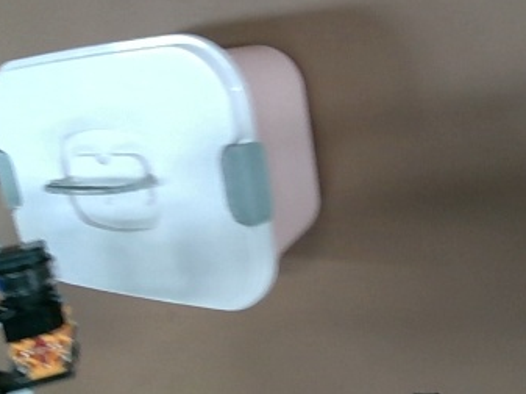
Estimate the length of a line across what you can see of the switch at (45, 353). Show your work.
Real size: about 3.8 cm
Edge pixels: (18, 373), (76, 332)
Size in pixels = sqrt((76 - 18)^2 + (373 - 332)^2) = 71 px
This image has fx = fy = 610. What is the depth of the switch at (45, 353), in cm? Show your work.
Depth = focal length * real size / size in pixels = 610 * 3.8 / 71 = 32.6 cm
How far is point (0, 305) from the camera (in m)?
0.338
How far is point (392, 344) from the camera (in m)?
0.630
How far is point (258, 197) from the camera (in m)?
0.469
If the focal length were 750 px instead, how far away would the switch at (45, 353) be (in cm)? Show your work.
Depth = focal length * real size / size in pixels = 750 * 3.8 / 71 = 40.1 cm
